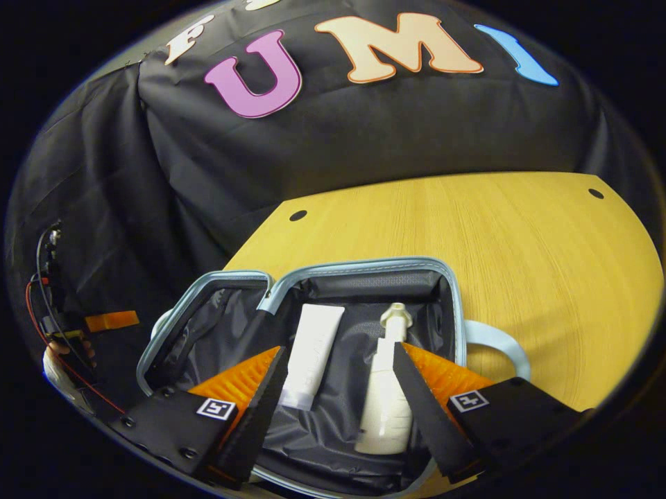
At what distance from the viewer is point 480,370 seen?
180 mm

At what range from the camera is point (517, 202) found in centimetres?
39.5

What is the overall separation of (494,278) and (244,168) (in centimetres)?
80.0

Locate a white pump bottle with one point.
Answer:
(386, 398)

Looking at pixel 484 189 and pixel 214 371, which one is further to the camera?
pixel 484 189

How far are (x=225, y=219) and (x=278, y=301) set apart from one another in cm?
72.7

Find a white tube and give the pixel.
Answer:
[312, 353]

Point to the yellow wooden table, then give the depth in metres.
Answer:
(516,235), 0.324 metres

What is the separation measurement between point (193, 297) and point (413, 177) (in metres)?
0.693

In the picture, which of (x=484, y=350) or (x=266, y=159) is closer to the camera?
(x=484, y=350)

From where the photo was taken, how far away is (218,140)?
2.020ft

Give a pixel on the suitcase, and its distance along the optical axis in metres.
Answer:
[370, 263], 0.285 metres

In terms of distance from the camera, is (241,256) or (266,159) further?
(266,159)

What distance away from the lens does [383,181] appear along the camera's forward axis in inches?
25.93

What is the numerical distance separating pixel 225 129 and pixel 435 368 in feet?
2.758

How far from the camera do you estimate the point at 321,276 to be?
12.27 inches

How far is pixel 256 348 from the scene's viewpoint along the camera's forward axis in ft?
0.821

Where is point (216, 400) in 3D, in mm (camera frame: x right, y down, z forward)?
(-53, 76, 66)

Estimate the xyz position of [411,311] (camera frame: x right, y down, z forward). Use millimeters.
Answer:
(103, 92, 268)

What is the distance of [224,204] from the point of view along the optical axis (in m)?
0.823

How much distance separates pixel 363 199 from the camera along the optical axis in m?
0.628
